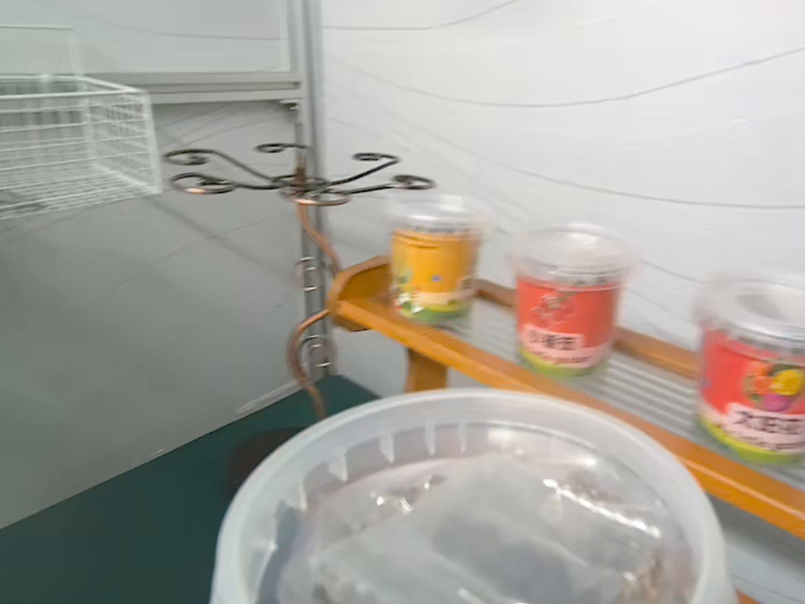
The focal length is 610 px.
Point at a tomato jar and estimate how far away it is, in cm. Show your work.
Pixel: (778, 327)
Endpoints: (775, 277), (780, 461)
Size in pixels = sqrt((780 - 775)**2 + (461 - 277)**2) = 184 px
Actual size ~ 7.9 cm
Distance = focal length * actual size / size in pixels = 610 * 7.9 / 184 = 26.2 cm
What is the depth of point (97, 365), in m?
0.694
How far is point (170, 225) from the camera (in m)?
0.720
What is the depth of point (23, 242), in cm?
61.2
